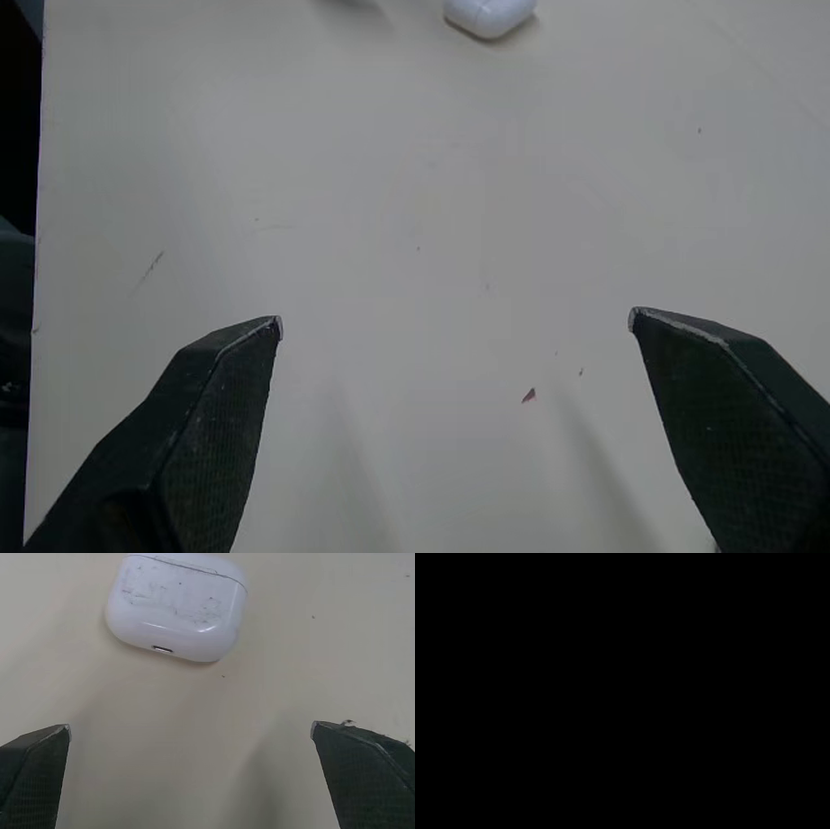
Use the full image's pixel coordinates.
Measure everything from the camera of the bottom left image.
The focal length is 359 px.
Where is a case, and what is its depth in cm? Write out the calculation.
Pixel: (176, 602)
Opposite edges: (113, 586), (241, 618)
Size in pixels = sqrt((241 - 113)^2 + (618 - 586)^2) = 132 px
True size ≈ 4.8 cm
Depth = focal length * true size / size in pixels = 359 * 4.8 / 132 = 13.1 cm
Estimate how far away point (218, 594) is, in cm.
13.0
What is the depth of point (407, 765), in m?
0.07
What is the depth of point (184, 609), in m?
0.13
